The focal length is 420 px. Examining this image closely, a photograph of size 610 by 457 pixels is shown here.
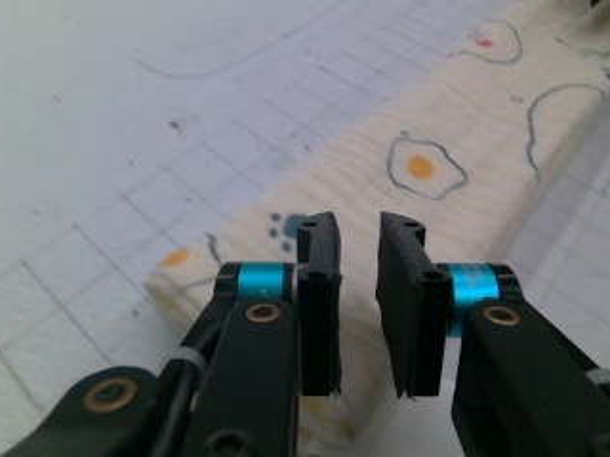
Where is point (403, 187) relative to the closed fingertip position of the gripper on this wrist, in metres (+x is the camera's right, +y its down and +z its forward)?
(0.021, -0.022, 0.029)

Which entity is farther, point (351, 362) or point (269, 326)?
point (351, 362)

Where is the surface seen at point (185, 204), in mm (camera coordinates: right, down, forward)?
(-45, -9, 159)

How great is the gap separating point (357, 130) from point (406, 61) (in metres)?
0.089

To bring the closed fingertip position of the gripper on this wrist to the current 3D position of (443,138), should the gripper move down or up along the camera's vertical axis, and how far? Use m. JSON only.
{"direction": "up", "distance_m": 0.043}

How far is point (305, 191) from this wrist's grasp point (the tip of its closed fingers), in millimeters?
30

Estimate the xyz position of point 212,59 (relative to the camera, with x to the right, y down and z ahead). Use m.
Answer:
(-0.047, -0.087, 0.213)

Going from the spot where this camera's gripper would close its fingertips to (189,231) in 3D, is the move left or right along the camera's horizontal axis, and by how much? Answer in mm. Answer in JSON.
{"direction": "left", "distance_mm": 55}

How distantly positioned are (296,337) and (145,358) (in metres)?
0.082

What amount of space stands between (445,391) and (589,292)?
0.076 meters

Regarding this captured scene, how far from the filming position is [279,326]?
0.064 m

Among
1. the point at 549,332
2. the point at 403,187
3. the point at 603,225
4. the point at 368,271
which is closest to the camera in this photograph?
the point at 549,332

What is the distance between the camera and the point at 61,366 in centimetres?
12.3

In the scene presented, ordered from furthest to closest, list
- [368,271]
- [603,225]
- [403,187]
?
[603,225] → [403,187] → [368,271]

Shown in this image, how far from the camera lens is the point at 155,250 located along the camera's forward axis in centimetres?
14.7

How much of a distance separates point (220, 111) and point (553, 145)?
0.468 ft

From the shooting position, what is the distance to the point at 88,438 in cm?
4.9

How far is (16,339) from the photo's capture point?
0.127 meters

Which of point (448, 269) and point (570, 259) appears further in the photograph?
point (570, 259)

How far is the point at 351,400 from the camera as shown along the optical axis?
3.49 inches

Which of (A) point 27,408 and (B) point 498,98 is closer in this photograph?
(A) point 27,408

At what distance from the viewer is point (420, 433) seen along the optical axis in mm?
118

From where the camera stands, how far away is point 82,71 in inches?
7.98

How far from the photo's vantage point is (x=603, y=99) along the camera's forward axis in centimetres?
18.4

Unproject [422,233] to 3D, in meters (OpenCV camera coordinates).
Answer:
(0.027, 0.001, 0.094)

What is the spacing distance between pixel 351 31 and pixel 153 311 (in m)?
0.189
